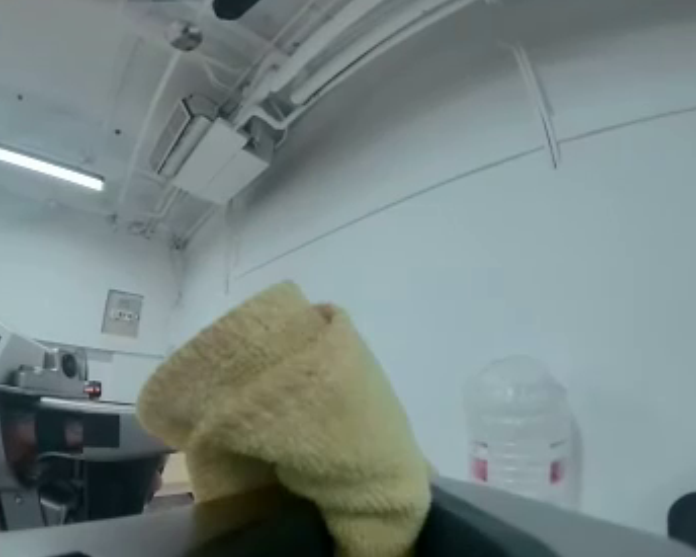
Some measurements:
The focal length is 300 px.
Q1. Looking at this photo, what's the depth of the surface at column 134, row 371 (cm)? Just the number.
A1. 304

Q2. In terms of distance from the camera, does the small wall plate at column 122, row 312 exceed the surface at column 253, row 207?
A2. Yes

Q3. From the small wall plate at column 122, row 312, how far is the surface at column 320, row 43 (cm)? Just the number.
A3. 339

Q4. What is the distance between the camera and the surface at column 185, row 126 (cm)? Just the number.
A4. 182

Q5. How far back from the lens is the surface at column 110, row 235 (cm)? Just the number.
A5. 320

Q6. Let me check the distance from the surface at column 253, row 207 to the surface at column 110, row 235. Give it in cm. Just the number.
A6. 212

